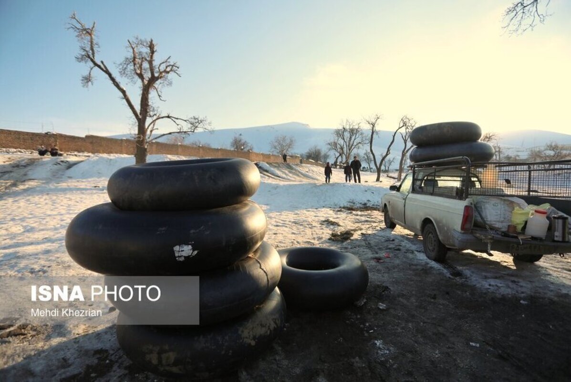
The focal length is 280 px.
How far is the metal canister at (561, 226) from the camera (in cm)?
412.1
